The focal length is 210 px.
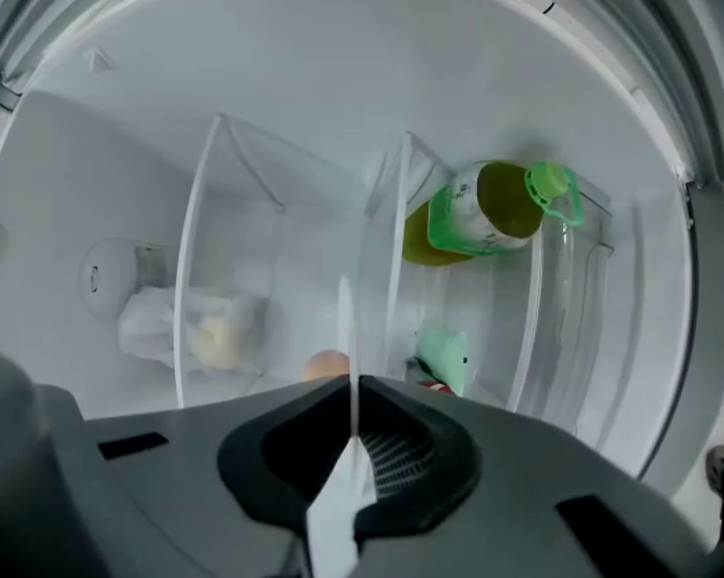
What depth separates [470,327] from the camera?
1.548ft

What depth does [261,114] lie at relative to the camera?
0.161 m

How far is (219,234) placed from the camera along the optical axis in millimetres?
416

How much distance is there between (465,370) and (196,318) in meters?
0.432

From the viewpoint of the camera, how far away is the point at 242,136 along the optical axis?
194mm

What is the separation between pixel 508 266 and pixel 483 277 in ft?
0.211

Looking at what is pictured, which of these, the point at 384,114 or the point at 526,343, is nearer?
the point at 384,114

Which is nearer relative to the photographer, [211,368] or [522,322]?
[211,368]

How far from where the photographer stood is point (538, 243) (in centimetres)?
19.4

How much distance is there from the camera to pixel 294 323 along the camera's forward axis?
45.3cm

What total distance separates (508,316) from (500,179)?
1.139 feet

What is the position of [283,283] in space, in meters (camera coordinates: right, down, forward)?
(-0.173, -0.011, 0.446)

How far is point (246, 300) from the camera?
342 mm

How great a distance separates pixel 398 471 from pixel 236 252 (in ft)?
1.604

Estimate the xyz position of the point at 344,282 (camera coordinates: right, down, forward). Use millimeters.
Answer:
(-38, -15, 460)

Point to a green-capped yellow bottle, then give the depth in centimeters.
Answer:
(481, 211), 17.8 centimeters

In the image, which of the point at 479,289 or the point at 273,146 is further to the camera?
the point at 479,289

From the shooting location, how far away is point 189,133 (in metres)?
0.176
